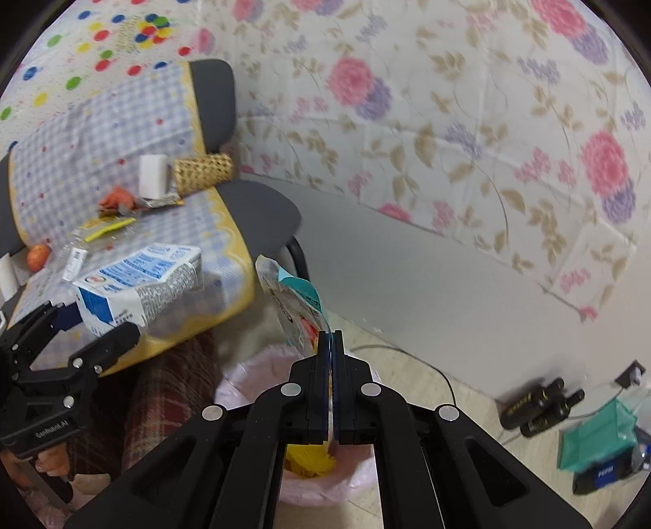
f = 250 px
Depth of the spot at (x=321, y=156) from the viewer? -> 53.6 cm or so.
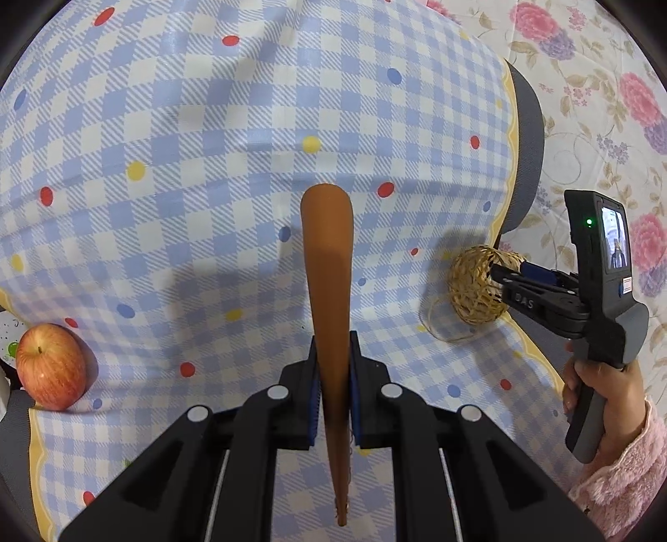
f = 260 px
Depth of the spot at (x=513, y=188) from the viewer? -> 26.1 cm or so.
